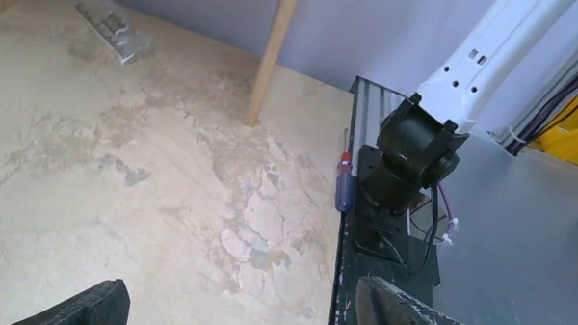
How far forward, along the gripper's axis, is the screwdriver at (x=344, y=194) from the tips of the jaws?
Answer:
About 11.6 in
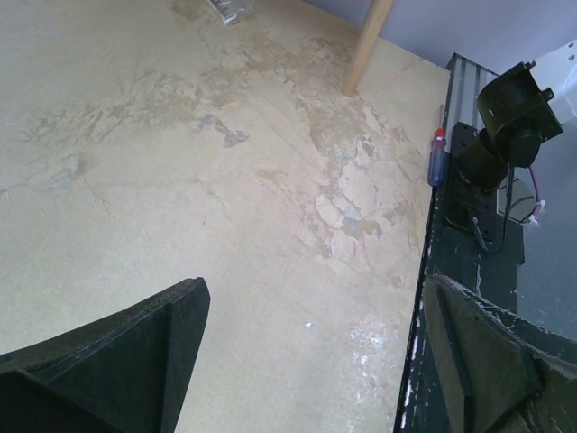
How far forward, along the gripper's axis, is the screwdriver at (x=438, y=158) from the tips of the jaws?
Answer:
About 12.7 in
